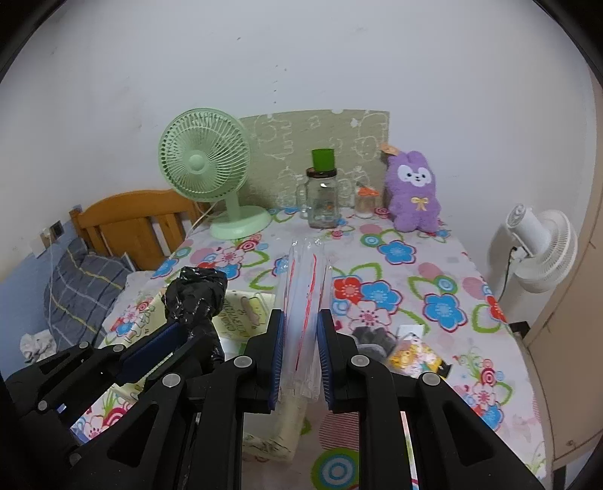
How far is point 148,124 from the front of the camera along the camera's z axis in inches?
22.06

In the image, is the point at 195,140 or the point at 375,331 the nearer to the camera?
the point at 375,331

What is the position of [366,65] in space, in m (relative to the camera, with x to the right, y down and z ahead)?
(0.169, -0.491, 0.419)

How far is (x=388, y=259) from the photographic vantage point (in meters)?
0.432

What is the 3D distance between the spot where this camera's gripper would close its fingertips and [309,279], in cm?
2.7

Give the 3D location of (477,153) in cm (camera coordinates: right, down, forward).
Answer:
(52.4, -31.1, 48.2)

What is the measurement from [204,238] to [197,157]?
0.237 meters

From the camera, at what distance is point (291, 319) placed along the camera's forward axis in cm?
13.4

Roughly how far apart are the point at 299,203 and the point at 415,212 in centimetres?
33.5

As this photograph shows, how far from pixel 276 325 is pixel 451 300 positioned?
347mm

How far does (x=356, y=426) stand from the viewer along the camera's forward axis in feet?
0.642

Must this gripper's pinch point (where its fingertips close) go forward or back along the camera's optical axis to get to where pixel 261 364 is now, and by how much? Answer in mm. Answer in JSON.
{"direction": "back", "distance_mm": 52}

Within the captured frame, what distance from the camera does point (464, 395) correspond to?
0.192 metres

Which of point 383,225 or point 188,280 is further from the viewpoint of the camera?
point 383,225

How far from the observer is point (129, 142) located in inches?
23.57

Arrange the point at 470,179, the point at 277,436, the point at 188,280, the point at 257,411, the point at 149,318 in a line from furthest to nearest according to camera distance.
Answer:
the point at 470,179
the point at 149,318
the point at 188,280
the point at 277,436
the point at 257,411

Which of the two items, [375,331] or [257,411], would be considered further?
[375,331]

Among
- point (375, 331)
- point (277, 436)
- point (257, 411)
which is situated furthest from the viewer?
point (375, 331)

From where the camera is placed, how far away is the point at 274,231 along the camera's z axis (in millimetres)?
567

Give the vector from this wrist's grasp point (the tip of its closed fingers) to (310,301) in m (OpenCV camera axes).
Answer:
(0.005, -0.011, 0.005)

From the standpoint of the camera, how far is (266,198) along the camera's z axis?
2.245ft

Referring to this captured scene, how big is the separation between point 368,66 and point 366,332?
0.605 metres

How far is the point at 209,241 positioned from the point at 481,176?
81.5 centimetres

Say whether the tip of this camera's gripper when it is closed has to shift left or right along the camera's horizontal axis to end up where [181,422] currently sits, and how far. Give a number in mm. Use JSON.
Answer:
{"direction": "left", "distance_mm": 39}

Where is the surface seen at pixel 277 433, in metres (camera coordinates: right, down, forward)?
(-0.015, 0.118, 0.124)

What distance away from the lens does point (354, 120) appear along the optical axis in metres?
0.518

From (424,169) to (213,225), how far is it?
22.47 inches
